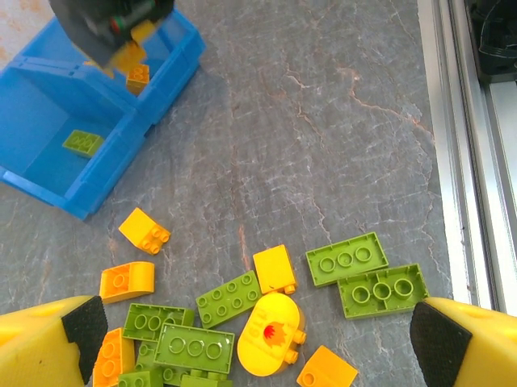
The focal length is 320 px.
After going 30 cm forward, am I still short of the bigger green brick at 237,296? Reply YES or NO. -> NO
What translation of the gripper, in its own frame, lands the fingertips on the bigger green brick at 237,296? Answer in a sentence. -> Measured from the fingertips in the gripper frame, the bigger green brick at 237,296 lies 1.9 cm left, 14.1 cm down and 15.4 cm forward.
